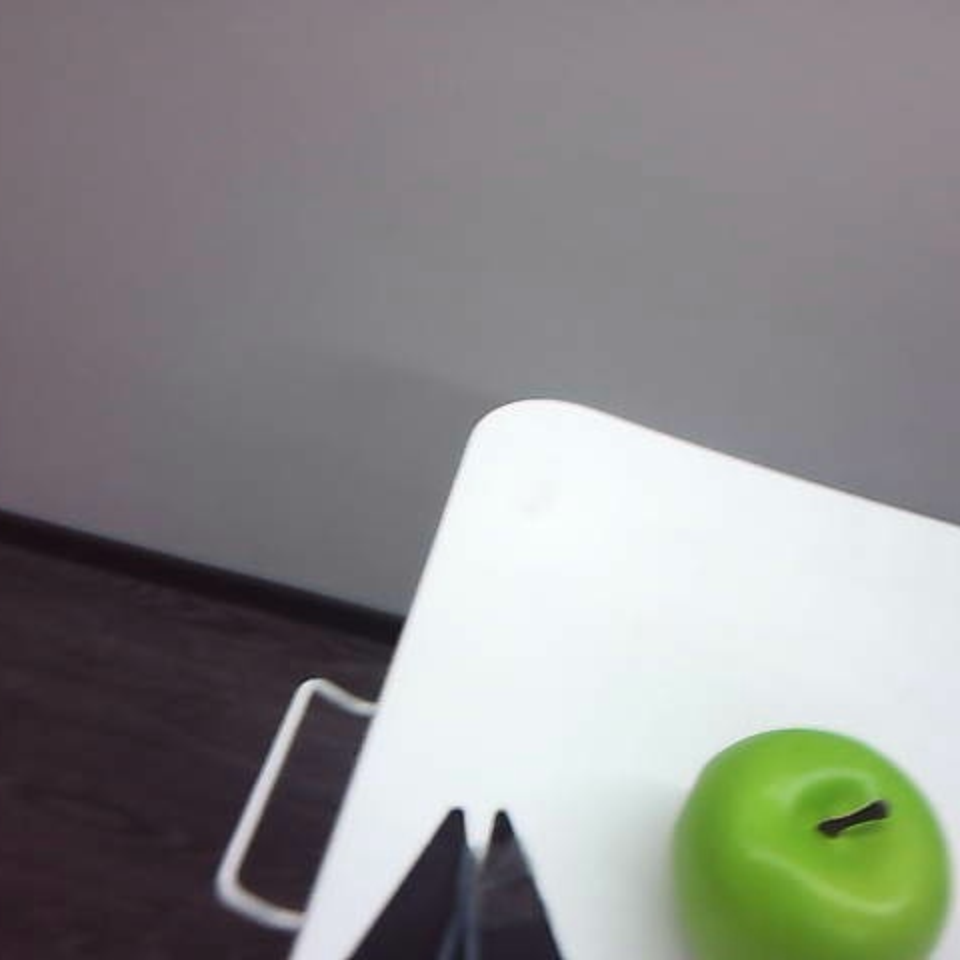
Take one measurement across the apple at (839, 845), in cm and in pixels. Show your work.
True size: about 7.7 cm
Edge pixels: (673, 845), (945, 845)
Size in the image = 945 - 673 = 272 px
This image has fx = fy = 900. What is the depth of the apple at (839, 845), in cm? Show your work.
Distance from the camera = focal length * true size / size in the image = 900 * 7.7 / 272 = 25.5 cm
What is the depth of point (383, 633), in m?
1.16
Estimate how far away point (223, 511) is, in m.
1.07
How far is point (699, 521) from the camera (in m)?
0.44
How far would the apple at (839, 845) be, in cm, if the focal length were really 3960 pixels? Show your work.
Distance from the camera = focal length * true size / size in the image = 3960 * 7.7 / 272 = 112.1 cm
